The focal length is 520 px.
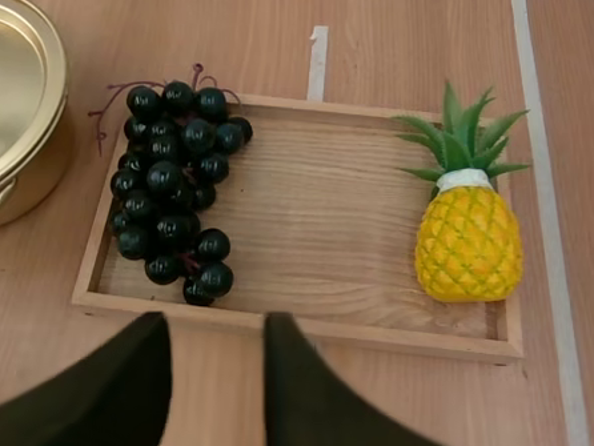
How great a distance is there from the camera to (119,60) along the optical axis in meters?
0.399

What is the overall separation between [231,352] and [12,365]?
0.133 metres

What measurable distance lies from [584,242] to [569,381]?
0.093 metres

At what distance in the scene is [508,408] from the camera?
31.1cm

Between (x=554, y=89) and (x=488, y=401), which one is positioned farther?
(x=554, y=89)

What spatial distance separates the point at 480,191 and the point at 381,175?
78mm

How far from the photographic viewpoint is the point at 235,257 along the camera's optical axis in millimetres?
331

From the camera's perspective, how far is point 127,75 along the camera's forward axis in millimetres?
394

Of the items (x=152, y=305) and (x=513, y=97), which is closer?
(x=152, y=305)

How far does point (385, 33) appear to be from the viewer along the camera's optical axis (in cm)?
41.5

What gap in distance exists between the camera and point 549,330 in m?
0.328

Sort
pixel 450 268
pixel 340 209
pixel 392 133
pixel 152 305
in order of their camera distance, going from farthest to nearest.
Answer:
pixel 392 133 → pixel 340 209 → pixel 152 305 → pixel 450 268

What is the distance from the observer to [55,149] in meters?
0.326

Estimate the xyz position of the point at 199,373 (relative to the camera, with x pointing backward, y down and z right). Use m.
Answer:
(-0.312, 0.090, -0.059)

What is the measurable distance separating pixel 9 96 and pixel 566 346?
0.371 m

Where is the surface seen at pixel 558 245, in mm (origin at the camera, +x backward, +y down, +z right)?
(-350, 15, 173)

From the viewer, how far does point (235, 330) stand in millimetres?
314

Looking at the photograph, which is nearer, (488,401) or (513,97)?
(488,401)

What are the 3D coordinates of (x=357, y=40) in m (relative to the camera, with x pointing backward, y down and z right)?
(-0.412, -0.148, 0.049)

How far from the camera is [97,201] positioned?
35.2 centimetres

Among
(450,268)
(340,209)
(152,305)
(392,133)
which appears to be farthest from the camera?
(392,133)

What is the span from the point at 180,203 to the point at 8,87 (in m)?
0.127

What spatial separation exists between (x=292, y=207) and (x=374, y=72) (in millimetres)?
136
